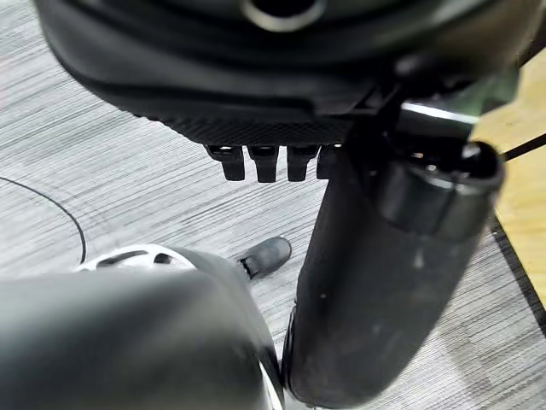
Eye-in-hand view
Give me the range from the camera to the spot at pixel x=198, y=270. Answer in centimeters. Estimated at 10.6 cm.
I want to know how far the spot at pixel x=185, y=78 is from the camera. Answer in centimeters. 4.8 cm or so.
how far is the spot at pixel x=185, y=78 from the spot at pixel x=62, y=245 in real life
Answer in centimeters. Approximately 75.4 cm.
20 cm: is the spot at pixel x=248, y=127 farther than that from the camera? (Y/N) N
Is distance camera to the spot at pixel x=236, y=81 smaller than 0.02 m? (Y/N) N
